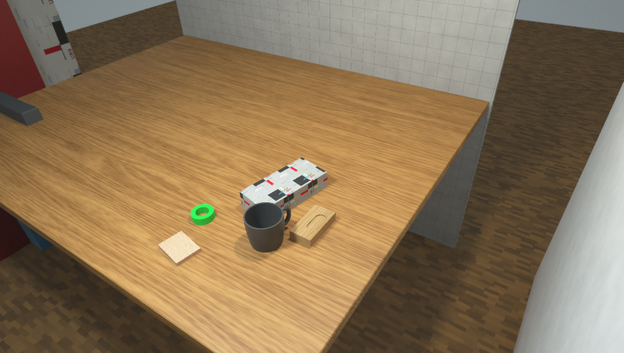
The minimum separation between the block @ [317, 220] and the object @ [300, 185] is 4.6 cm.
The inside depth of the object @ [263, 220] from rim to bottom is 7.0 cm.
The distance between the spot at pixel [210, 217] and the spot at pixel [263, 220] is 13.2 cm.
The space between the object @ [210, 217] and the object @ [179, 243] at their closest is 3.8 cm.
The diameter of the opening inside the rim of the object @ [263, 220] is 7.8 cm.
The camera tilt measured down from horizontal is 37 deg.
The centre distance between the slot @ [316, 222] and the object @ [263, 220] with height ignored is 11.5 cm.
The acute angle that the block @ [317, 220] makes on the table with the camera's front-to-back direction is 35 deg.
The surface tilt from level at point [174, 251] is 0 deg.
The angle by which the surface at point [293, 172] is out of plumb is 90 deg.
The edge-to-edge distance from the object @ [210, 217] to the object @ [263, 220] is 11.0 cm.
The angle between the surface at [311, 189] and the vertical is 0 deg.
